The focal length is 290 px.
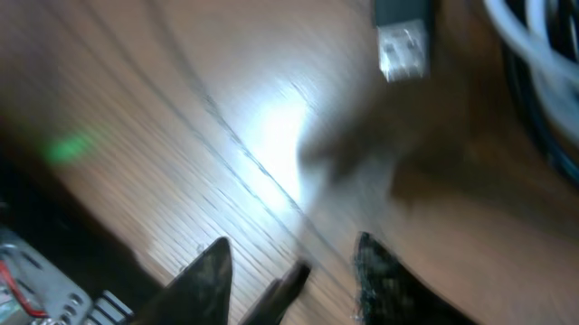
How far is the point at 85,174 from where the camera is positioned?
0.551 ft

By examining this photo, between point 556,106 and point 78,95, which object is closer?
point 556,106

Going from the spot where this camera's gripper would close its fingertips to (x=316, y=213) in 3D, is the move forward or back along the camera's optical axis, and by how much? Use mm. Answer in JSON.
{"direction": "forward", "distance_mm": 28}

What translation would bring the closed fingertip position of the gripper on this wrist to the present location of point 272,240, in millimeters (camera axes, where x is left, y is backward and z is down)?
(6, -43, 3)

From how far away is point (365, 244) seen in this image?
8.7 centimetres

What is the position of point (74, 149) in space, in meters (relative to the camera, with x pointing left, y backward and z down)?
(0.118, -0.162, -0.007)

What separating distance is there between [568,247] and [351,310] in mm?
87

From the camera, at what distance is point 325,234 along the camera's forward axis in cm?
12.6

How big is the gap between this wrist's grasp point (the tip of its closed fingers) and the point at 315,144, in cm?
4.5

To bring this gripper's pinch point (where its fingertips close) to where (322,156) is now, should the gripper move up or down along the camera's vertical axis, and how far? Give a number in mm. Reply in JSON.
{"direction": "up", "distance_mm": 37}

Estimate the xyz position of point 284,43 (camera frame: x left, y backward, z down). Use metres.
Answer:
(0.001, -0.098, -0.040)

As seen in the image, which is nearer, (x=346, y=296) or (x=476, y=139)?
(x=476, y=139)

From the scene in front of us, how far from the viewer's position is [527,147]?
0.09 meters

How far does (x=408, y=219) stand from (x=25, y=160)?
22.4 centimetres

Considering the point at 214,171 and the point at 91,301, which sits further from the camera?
the point at 91,301

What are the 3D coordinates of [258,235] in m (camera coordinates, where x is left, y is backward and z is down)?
(0.014, -0.140, 0.035)

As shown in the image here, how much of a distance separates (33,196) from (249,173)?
0.523 feet

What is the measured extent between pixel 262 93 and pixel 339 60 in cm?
3.1

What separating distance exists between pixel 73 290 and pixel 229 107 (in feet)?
0.50

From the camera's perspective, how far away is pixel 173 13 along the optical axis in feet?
0.35

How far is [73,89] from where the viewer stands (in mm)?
143

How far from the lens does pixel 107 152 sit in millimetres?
154

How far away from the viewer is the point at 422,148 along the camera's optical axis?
97 mm

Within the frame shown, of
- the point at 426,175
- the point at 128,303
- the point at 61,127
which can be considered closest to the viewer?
the point at 426,175

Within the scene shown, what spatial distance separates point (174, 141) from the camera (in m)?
0.13

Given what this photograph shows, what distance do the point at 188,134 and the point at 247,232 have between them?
0.177ft

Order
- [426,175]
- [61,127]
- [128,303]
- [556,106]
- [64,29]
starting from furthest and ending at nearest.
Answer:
[128,303], [61,127], [64,29], [426,175], [556,106]
